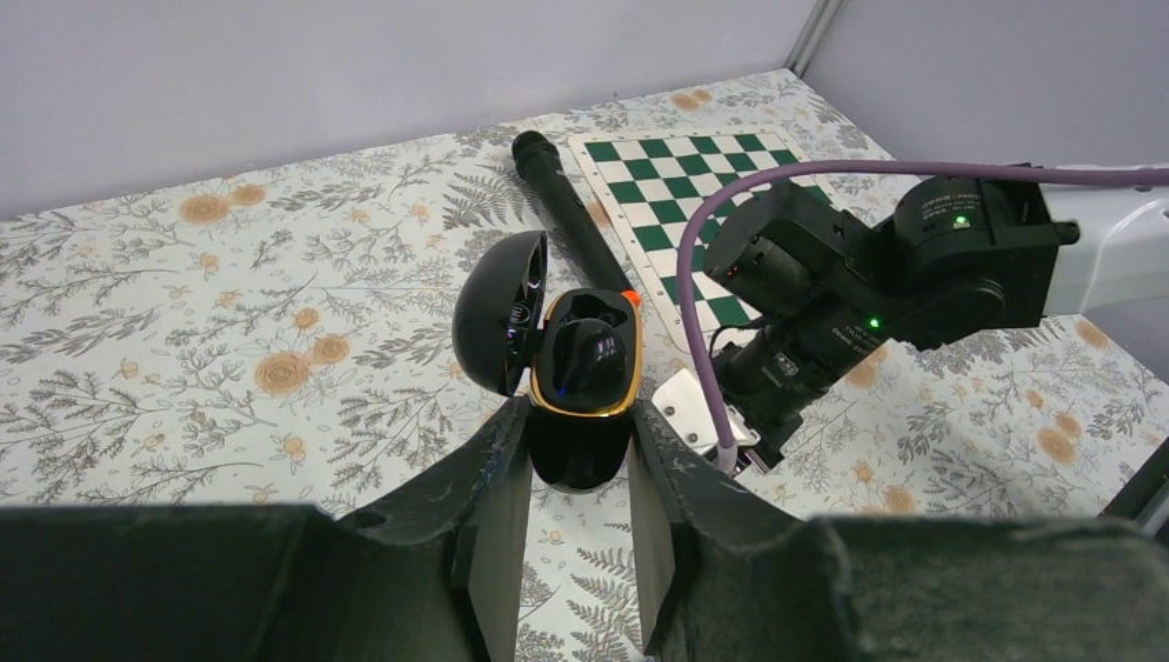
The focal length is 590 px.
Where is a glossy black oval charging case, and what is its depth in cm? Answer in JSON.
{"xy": [582, 352], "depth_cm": 11.9}
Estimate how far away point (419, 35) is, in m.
0.586
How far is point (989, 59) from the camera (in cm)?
75.9
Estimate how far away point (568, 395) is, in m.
0.116
